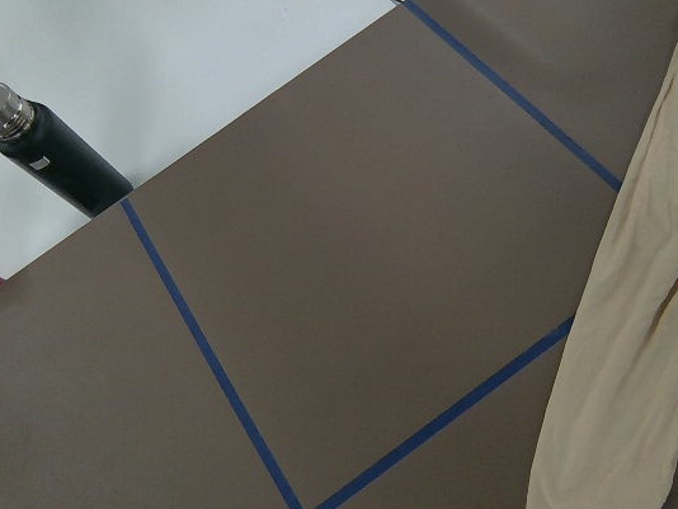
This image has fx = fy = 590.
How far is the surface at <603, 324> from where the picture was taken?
50.0 cm.

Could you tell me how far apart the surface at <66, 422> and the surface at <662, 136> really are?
I get 63.3 cm.

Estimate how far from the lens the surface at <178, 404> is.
56.1 cm or so.

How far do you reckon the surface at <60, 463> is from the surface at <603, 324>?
I'd say 51.3 cm.

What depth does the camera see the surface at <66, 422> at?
Its depth is about 57.9 cm.

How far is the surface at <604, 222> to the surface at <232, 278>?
Best guess: 35.8 cm.

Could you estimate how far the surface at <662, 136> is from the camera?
The depth is 55.3 cm.

